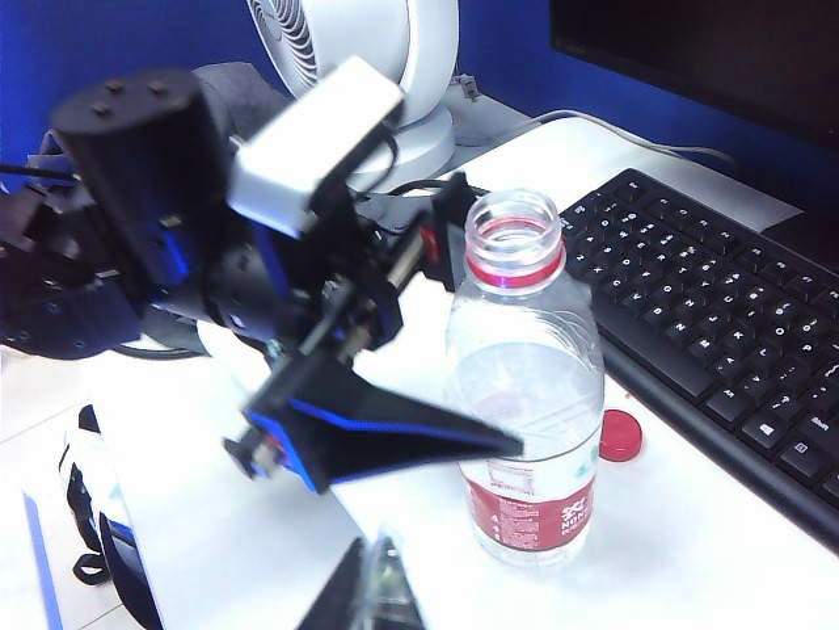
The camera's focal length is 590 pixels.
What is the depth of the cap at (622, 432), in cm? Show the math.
Actual span: about 3.1 cm
Edges: (618, 462), (625, 413)
Span in the image = sqrt((625 - 618)^2 + (462 - 413)^2) = 49 px
Distance from the camera = focal length * actual span / span in the image = 590 * 3.1 / 49 = 37.3 cm
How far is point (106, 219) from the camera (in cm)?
24.8
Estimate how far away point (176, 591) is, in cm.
39.4
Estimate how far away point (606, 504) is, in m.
0.347
